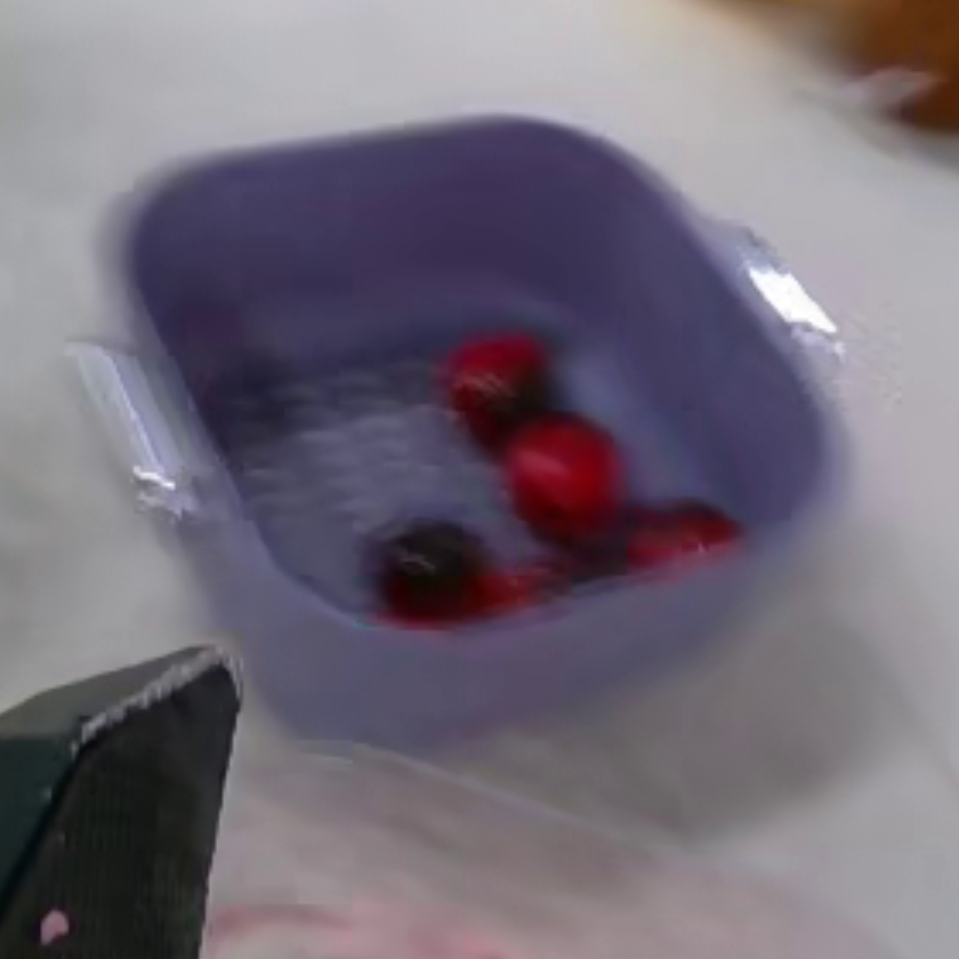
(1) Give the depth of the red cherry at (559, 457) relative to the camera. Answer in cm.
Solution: 33.6 cm.
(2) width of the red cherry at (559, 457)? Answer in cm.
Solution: 2.8 cm.
